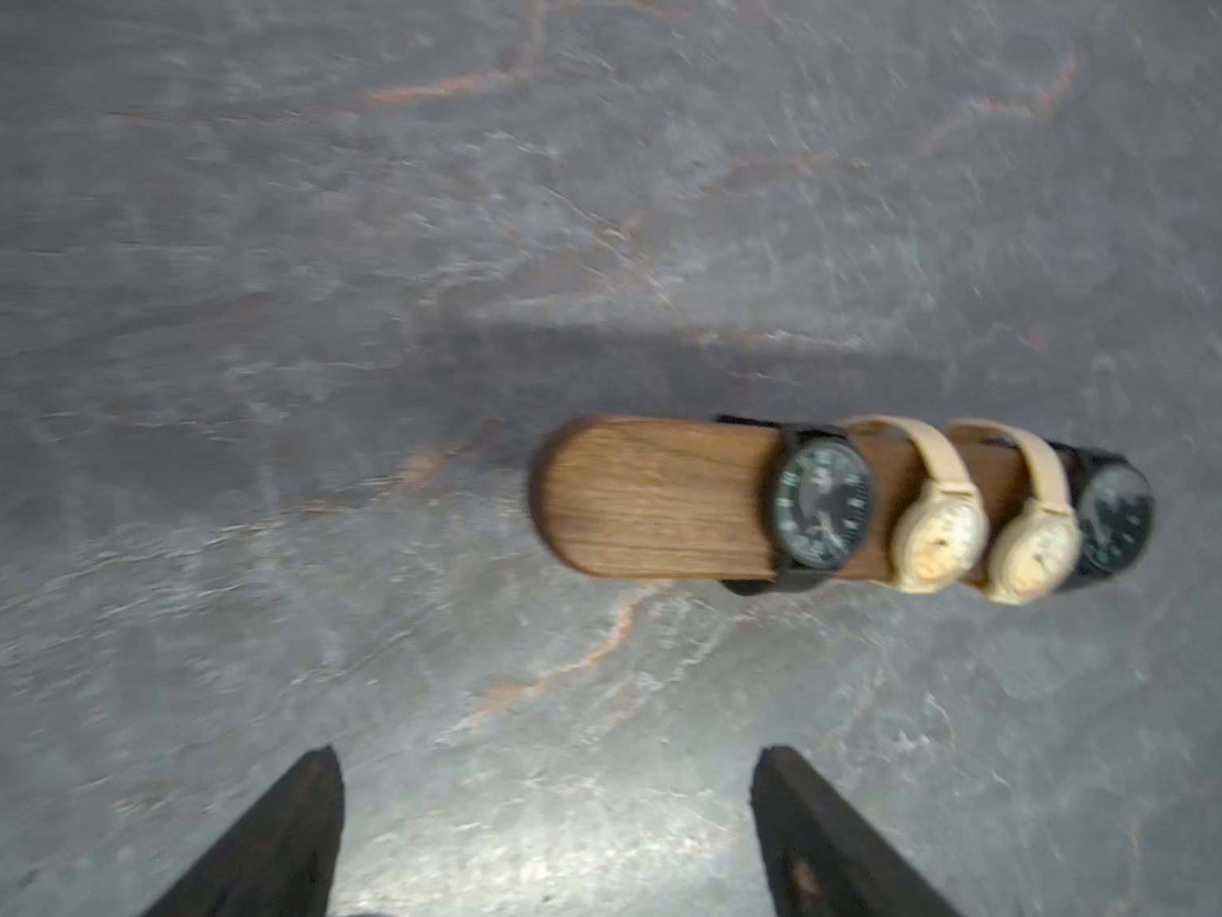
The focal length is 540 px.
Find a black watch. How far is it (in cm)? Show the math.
Location: (816, 499)
Endpoints: (794, 423), (801, 590)
Span in pixels = √((801 - 794)² + (590 - 423)²) = 167 px
Physical span ≈ 5.4 cm
Distance from the camera = focal length × physical span / span in pixels = 540 × 5.4 / 167 = 17.5 cm
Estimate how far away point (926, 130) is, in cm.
33.9
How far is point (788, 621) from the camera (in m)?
0.27
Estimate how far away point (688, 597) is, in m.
0.26
